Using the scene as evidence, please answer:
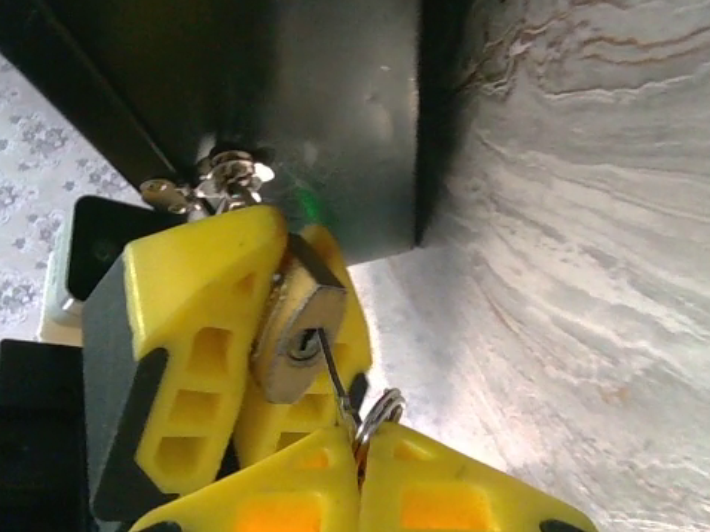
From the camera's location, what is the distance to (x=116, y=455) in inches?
4.69

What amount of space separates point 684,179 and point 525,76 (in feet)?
0.197

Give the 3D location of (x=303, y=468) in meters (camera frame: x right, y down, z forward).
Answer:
(-0.007, 0.027, 0.078)

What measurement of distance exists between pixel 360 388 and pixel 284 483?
0.075 m

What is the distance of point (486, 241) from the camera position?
0.196 m

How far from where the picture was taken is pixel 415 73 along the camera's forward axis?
0.148 meters

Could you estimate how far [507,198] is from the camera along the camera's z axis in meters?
0.175

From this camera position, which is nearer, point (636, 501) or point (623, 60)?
point (623, 60)

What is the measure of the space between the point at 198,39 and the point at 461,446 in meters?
0.213

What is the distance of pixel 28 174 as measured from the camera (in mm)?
664

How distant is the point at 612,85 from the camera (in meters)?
0.117

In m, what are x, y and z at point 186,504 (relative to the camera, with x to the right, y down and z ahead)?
(-0.020, 0.028, 0.070)

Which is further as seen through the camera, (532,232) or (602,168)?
(532,232)

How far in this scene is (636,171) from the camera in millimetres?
116

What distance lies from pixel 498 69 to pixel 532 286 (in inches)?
2.50

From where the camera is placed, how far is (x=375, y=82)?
147 millimetres

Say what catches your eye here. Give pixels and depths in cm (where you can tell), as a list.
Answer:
- small brass padlock (300, 329): 12.0 cm
- key (334, 388)

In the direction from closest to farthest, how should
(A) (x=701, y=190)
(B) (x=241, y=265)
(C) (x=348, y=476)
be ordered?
(C) (x=348, y=476) → (A) (x=701, y=190) → (B) (x=241, y=265)
